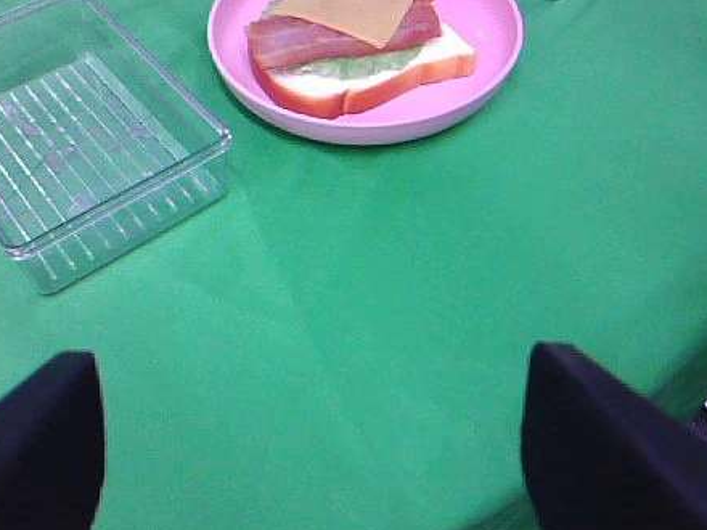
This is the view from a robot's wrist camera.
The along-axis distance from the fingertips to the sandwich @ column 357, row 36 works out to 419 mm.
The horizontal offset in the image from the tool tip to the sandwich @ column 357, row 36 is 37 mm to the right.
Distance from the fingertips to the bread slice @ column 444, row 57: 427 mm.
